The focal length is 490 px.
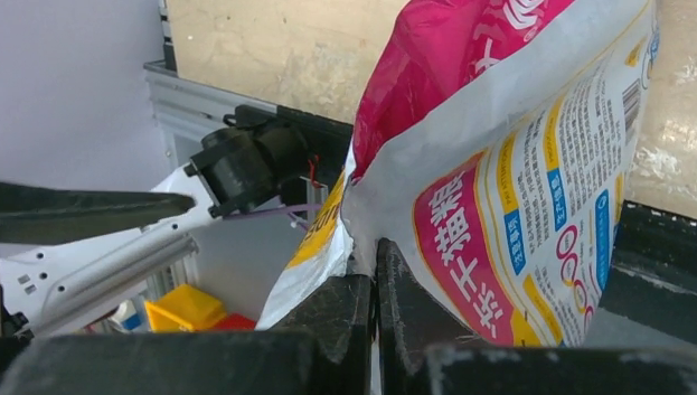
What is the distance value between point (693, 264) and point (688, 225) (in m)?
0.035

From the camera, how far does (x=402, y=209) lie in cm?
15.2

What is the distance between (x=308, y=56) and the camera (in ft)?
1.794

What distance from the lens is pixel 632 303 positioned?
425mm

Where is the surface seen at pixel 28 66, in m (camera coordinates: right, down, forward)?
(-0.383, -0.157, 0.600)

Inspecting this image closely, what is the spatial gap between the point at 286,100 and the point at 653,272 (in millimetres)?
430

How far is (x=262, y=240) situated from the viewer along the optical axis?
73.4 centimetres

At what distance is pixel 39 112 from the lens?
2.055 feet

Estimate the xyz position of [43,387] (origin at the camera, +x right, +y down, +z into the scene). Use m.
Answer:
(-0.020, 0.012, 0.033)

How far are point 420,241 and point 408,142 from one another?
0.033 meters

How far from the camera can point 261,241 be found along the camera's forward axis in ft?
2.409

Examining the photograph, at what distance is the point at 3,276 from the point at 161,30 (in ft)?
1.398

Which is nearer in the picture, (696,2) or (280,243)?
(696,2)

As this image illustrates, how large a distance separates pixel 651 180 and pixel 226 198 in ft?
1.272

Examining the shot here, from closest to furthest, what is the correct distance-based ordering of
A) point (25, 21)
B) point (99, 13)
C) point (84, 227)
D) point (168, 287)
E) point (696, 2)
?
point (84, 227), point (696, 2), point (25, 21), point (99, 13), point (168, 287)

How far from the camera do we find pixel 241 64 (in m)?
0.617

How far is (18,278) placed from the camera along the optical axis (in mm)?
437

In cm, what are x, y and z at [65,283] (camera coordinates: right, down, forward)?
(-25.4, 7.7, 45.1)

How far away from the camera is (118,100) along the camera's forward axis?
705mm

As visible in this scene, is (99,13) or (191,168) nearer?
(191,168)

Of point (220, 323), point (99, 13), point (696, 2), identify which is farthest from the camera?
point (220, 323)

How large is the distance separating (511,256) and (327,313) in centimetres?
11.5

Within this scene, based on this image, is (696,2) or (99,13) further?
(99,13)
